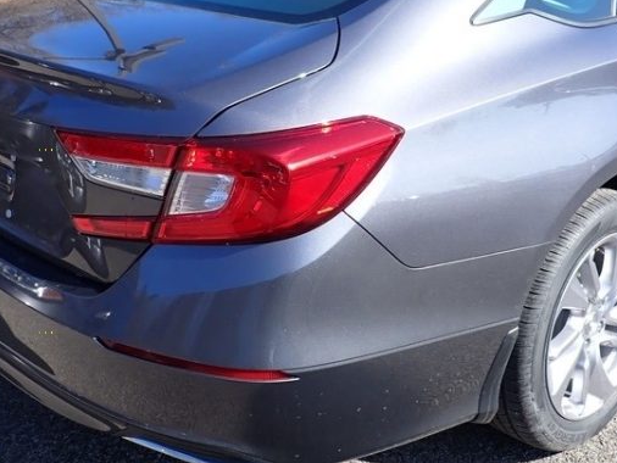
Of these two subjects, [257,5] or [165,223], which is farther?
[257,5]

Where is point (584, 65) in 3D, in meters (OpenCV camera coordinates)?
(0.70, -0.42, 2.21)

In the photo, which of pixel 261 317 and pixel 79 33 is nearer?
pixel 261 317

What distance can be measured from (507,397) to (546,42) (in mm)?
904

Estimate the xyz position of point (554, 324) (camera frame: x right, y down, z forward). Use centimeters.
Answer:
(63, 24, 230)

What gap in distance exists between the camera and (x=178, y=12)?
7.52 feet

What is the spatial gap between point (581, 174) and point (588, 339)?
1.80 ft

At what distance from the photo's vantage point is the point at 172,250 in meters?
1.85

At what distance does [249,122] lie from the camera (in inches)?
70.5

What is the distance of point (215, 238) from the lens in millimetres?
1820

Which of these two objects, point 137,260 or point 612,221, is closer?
point 137,260

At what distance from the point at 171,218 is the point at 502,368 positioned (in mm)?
900

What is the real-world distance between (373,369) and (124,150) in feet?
2.28

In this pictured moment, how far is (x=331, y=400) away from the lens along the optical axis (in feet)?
6.32

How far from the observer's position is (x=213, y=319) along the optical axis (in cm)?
182

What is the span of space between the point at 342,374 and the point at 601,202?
34.5 inches

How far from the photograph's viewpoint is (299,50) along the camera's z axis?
6.37ft

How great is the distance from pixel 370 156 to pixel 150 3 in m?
0.92

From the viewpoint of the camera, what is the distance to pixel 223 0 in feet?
7.71

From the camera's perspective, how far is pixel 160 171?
1825 millimetres

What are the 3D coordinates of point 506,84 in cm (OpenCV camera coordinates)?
(46, -34, 206)
